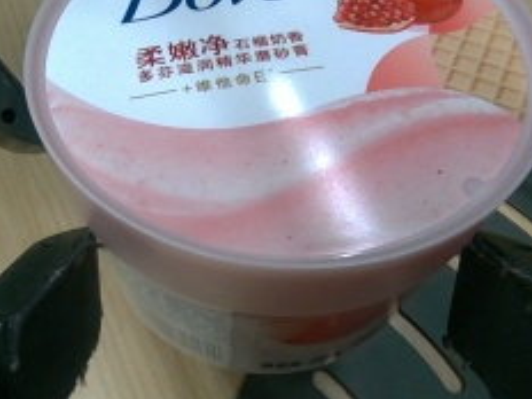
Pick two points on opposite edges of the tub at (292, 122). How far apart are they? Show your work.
Physical span ~ 6.6 cm
Opposite edges: (60, 167), (530, 167)
Span in pixels = 530 - 60 = 470 px
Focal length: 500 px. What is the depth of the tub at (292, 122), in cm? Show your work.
Distance = focal length * physical span / span in pixels = 500 * 6.6 / 470 = 7.0 cm
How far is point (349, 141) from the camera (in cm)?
7.0
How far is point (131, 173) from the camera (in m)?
0.068
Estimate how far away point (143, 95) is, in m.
0.074
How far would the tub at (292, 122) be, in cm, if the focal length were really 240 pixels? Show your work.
Distance = focal length * physical span / span in pixels = 240 * 6.6 / 470 = 3.4 cm
